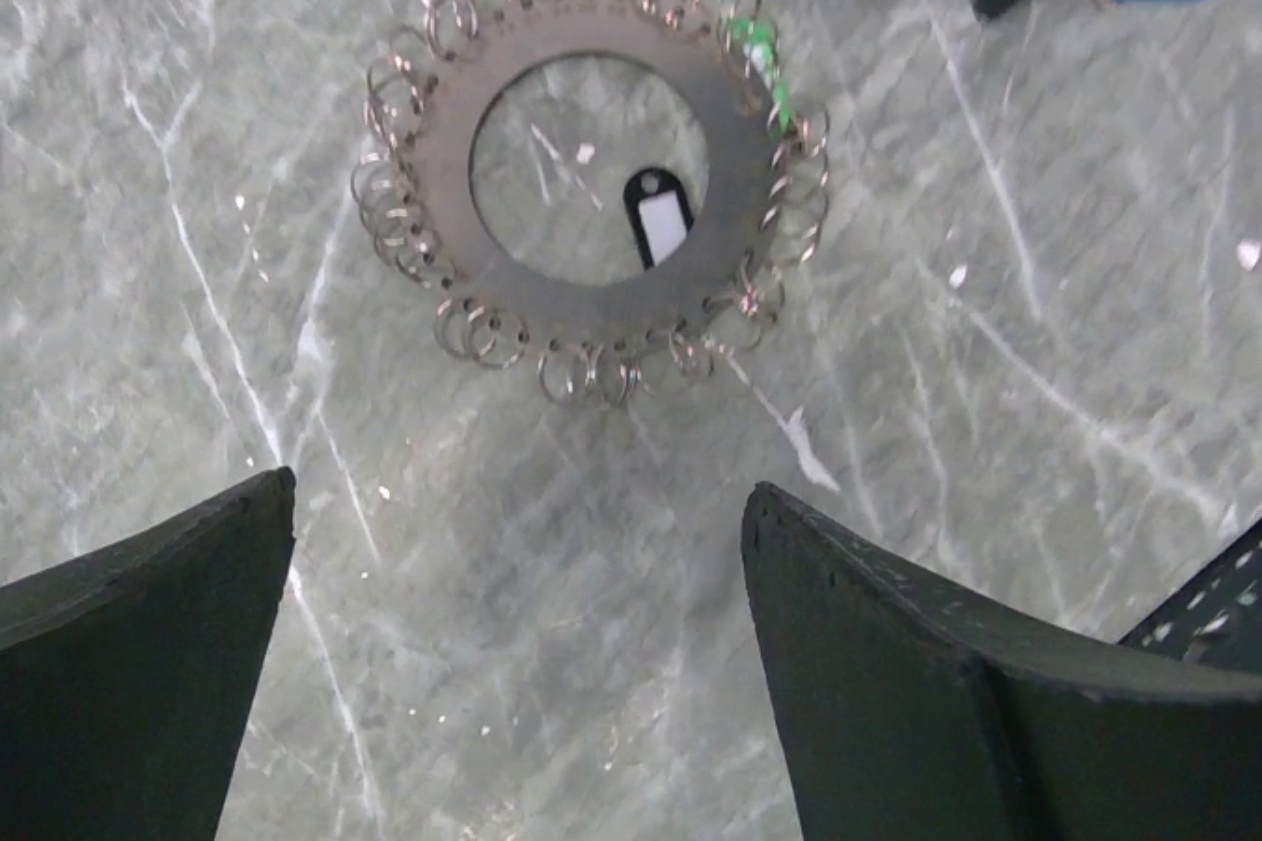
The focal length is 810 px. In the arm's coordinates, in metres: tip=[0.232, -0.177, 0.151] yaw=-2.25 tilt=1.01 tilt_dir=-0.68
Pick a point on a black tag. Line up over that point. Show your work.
Black tag: pixel (658, 217)
Spot straight below the gripper: (530, 496)
Gap right in the image ≈ 0.045 m
Gap up in the image ≈ 0.099 m
Image right, in the arm's axes = (cos(yaw), sin(yaw)) = (cos(-2.25), sin(-2.25)) = (-0.628, -0.778)
Image up, in the arm's axes = (-sin(yaw), cos(yaw)) = (0.778, -0.628)
Move = gap right · image right + gap up · image up = 0.045 · (-0.628, -0.778) + 0.099 · (0.778, -0.628) = (0.049, -0.097) m
New position = tip + move = (0.232, -0.177) + (0.049, -0.097) = (0.281, -0.274) m
Distance to move = √(0.049² + (-0.097)²) = 0.109 m
Lined up already (within 0.02 m)? 0.109 ≥ 0.02, so no
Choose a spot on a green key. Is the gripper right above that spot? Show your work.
Green key: pixel (759, 51)
Spot straight below the gripper: (530, 496)
Gap right in the image ≈ 0.081 m
Gap up in the image ≈ 0.163 m
Image right, in the arm's axes = (cos(yaw), sin(yaw)) = (cos(-2.25), sin(-2.25)) = (-0.628, -0.778)
Image up, in the arm's axes = (-sin(yaw), cos(yaw)) = (0.778, -0.628)
Move = gap right · image right + gap up · image up = 0.081 · (-0.628, -0.778) + 0.163 · (0.778, -0.628) = (0.076, -0.165) m
New position = tip + move = (0.232, -0.177) + (0.076, -0.165) = (0.308, -0.342) m
Distance to move = √(0.076² + (-0.165)²) = 0.182 m
Lined up (within 0.02 m)? 0.182 ≥ 0.02, so no
